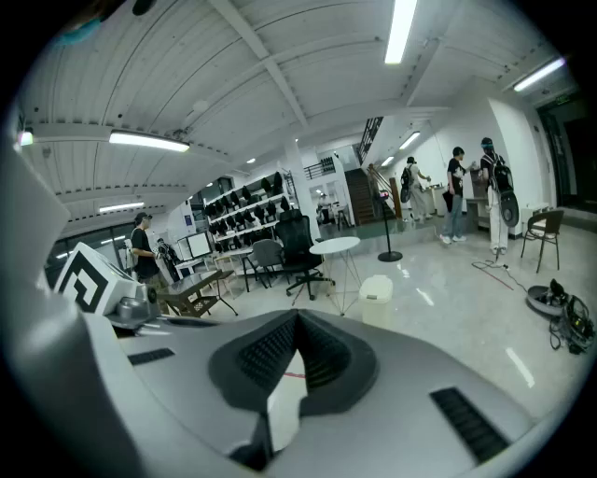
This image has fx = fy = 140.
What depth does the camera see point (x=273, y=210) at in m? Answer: 2.35 metres.
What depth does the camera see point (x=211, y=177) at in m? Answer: 3.22 metres.
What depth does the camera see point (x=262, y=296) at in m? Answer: 2.00 metres.
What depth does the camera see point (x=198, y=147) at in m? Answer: 2.06 metres.
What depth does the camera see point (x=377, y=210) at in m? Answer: 2.07 metres.
